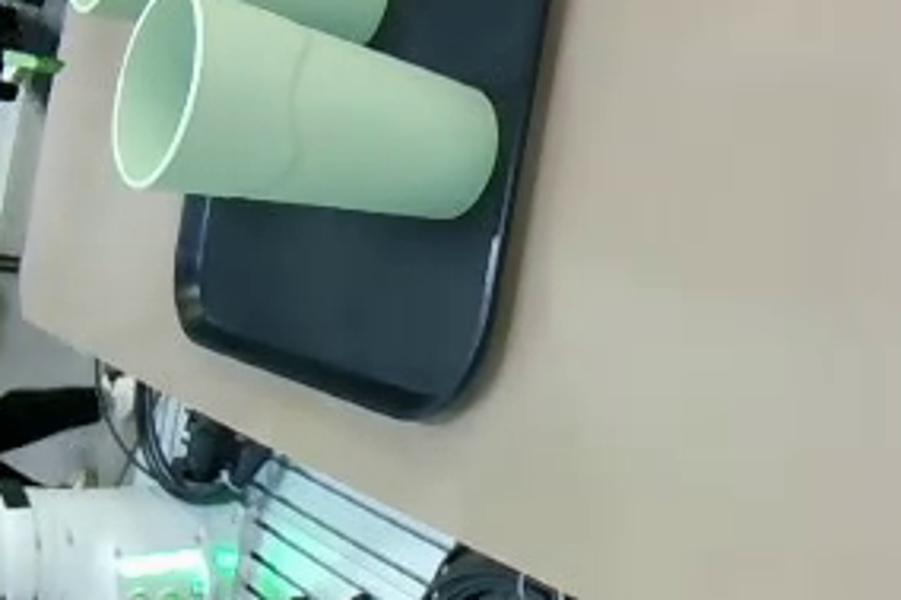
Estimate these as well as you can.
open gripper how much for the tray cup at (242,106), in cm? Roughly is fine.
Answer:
7cm.
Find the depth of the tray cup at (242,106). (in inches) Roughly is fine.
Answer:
17in.
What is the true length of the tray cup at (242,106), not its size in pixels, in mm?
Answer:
171mm.
